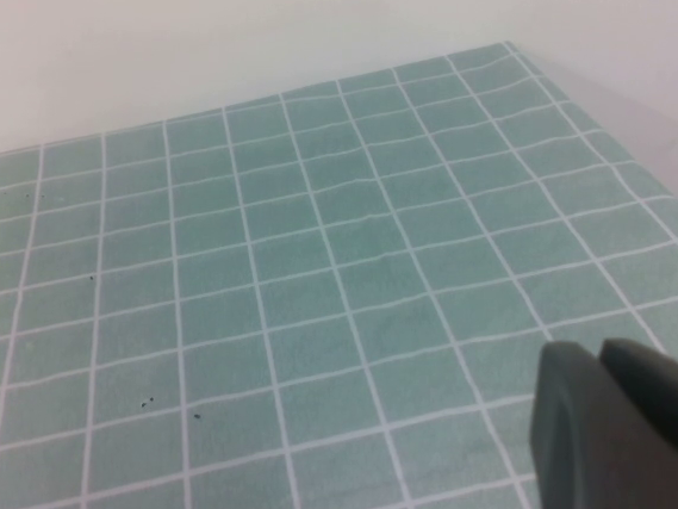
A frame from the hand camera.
Could you estimate how far the surface at (485,222) is from the camera, in millimetres? Digits only.
463

In this picture, how far from the camera is the surface at (17,273), in millimetres? Digits only.
468

Could you check which is nearer to the camera, the surface at (219,424) or the surface at (237,138)?
surface at (219,424)

What's the camera's distance to the surface at (405,284), in millimetres? Digits only.
426

Not the pixel distance, the real one: how far is the surface at (219,424) from the surface at (485,222), in millimetres? Digits only.
213

